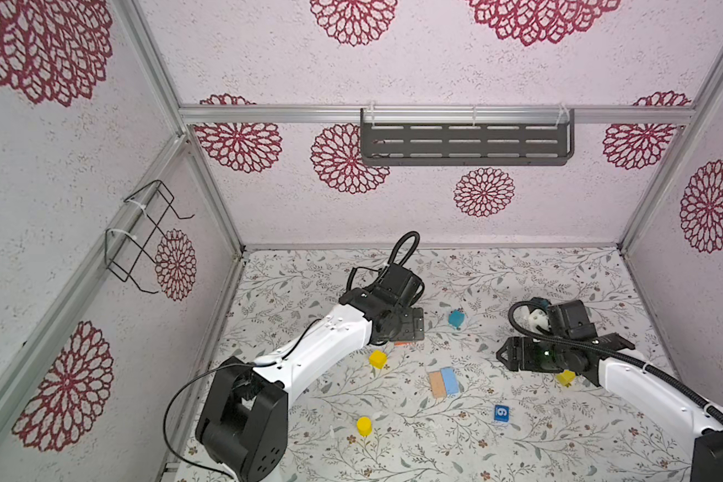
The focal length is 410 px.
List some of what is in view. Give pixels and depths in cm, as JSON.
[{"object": "yellow wooden cylinder", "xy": [363, 426], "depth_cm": 86.8}]
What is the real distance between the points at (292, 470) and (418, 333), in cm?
38.2
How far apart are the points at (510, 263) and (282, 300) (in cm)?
65.5
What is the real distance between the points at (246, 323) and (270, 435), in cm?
66.7
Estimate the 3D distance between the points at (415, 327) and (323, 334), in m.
0.296
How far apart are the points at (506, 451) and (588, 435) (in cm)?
18.3
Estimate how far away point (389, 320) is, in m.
0.649
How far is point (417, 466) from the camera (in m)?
0.841
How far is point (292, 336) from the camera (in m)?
1.041
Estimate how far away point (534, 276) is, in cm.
117.1
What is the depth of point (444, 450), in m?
0.859
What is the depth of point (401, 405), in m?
0.922
